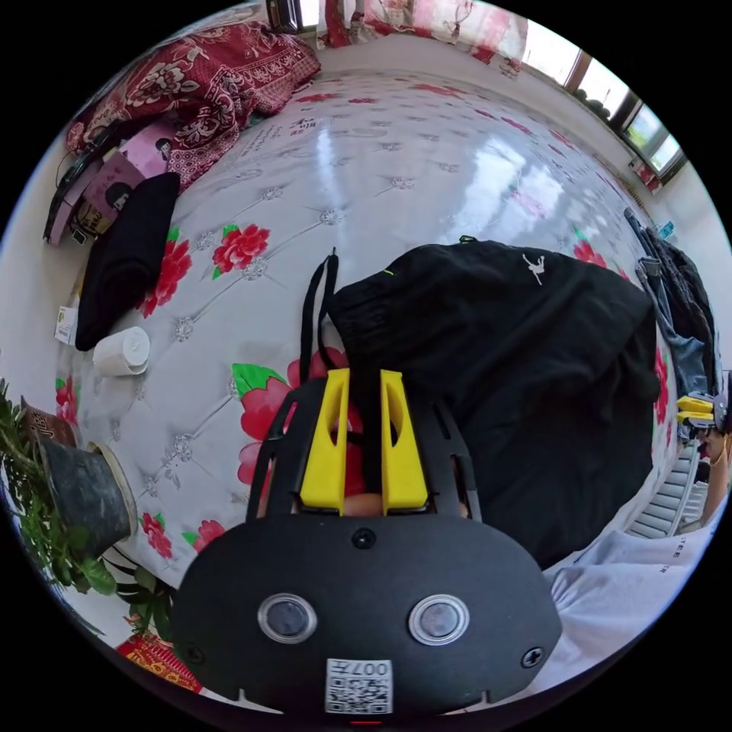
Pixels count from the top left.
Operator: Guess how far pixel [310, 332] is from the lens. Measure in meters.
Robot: 0.195
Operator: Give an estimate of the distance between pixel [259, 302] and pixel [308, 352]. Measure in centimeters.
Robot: 8.0
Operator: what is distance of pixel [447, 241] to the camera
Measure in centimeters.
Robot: 21.4
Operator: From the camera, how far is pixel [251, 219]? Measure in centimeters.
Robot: 21.7
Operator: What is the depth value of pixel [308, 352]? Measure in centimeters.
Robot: 19.2
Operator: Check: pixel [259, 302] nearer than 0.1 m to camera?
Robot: Nope.
